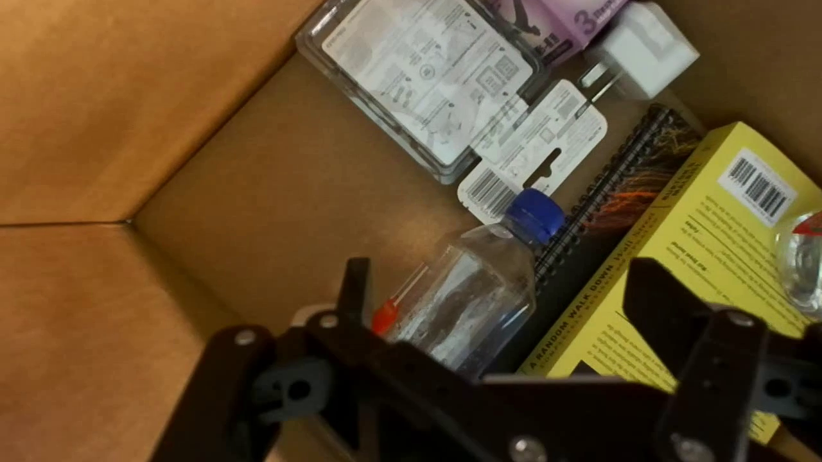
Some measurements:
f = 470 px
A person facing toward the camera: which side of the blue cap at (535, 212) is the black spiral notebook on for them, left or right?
Left
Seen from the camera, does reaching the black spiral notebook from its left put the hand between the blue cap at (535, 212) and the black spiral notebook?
Yes
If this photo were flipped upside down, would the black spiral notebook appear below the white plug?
No
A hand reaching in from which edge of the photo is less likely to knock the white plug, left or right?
Left
